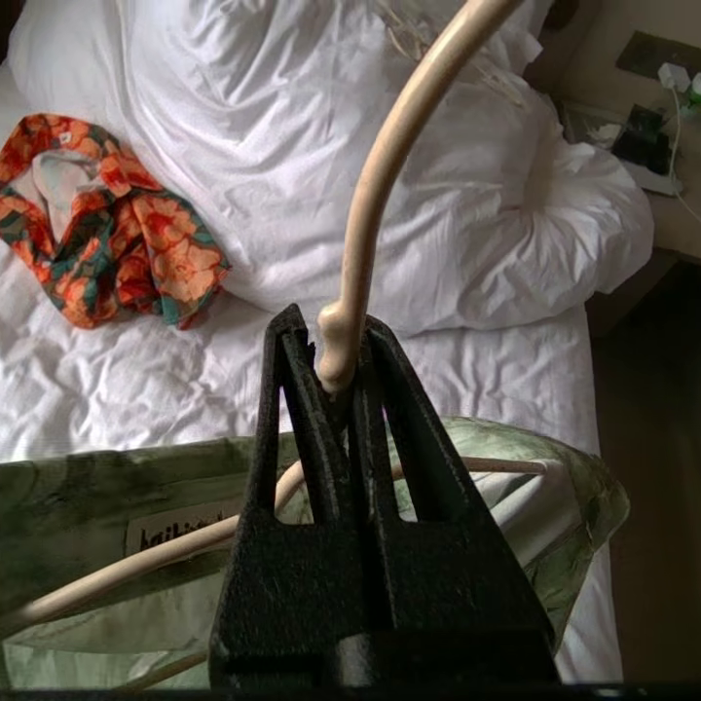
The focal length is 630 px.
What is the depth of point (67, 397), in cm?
81.7
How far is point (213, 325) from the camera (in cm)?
93.1
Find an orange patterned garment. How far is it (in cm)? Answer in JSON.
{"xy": [102, 224], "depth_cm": 86.1}
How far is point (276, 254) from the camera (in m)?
0.892
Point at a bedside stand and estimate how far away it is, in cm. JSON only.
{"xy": [691, 213], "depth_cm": 146.3}
